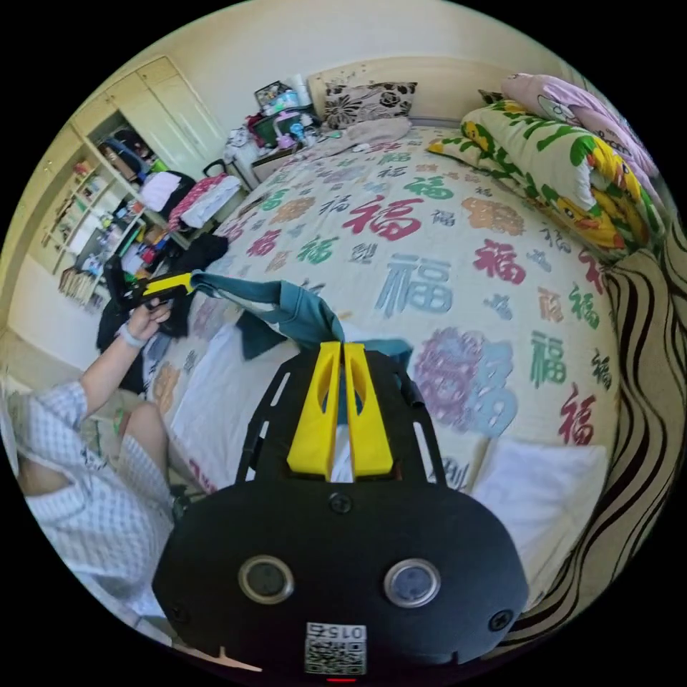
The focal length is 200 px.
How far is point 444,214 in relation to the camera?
0.435 m

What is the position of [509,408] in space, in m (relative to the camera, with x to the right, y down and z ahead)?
(0.270, 0.099, 0.254)

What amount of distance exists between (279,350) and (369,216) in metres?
0.443

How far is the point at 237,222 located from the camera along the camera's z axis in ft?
2.555

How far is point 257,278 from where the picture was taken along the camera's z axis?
53.4 cm

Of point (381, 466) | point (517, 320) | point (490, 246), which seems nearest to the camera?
point (381, 466)

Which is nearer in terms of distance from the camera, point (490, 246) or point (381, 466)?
point (381, 466)

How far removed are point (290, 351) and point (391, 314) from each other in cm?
21.4

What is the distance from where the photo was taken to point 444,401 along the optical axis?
0.291 metres

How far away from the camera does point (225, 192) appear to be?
1051mm

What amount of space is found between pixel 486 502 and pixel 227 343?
64.1 centimetres

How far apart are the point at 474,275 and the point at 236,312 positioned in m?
0.599

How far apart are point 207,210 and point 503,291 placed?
66.48 inches

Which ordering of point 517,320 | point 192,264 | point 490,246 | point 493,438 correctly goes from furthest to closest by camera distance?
point 192,264 > point 490,246 > point 517,320 > point 493,438

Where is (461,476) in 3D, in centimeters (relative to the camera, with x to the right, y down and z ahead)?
(18.0, 19.7, 24.2)

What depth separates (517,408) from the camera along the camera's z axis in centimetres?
25.0

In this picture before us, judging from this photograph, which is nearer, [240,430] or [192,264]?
[240,430]

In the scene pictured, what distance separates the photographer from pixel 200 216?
99.0 centimetres

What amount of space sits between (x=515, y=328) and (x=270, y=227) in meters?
0.809

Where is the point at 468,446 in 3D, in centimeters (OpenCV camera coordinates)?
(19.2, 15.2, 25.5)

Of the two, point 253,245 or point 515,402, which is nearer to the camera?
point 515,402

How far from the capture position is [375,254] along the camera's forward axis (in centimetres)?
43.5

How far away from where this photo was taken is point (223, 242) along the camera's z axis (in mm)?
643
